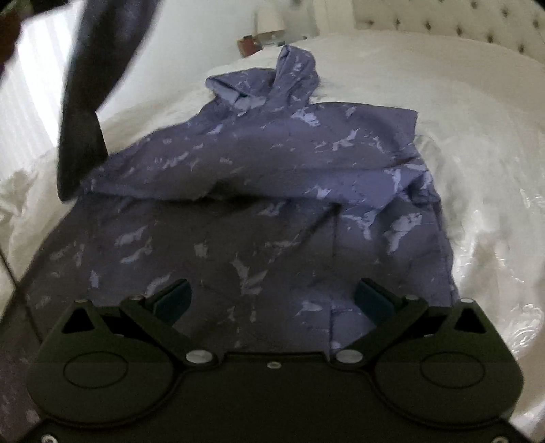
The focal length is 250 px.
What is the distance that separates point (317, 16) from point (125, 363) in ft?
5.499

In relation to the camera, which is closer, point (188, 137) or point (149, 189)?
point (149, 189)

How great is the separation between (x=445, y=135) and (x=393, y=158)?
138mm

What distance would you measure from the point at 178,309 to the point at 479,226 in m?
0.223

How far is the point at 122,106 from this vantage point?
1.123 metres

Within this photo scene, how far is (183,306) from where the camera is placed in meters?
0.116

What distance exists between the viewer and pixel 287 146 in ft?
0.853

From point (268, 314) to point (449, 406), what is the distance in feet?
0.372

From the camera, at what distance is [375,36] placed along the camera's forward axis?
777 millimetres

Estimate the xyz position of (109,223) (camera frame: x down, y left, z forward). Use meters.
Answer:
(-0.008, 0.196, 0.250)

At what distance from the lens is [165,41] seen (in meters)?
1.062

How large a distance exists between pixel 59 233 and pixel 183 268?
0.245 m

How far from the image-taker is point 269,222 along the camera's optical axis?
19.8cm

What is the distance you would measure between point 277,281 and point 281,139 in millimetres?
177

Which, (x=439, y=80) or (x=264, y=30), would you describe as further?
(x=264, y=30)

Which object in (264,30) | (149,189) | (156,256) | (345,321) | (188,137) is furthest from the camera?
(264,30)

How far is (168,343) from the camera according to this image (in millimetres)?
63

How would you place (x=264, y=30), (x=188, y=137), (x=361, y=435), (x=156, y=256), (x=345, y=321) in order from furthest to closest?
(x=264, y=30) > (x=188, y=137) > (x=156, y=256) > (x=345, y=321) > (x=361, y=435)

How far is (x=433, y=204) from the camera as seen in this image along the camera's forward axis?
6.91 inches

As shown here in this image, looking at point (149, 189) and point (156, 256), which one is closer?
point (156, 256)

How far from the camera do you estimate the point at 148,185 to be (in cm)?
26.4

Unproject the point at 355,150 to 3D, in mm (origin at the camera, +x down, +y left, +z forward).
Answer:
(-75, -75, 223)

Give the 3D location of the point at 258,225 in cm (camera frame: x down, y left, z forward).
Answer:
(-0.4, 1.4, 19.8)
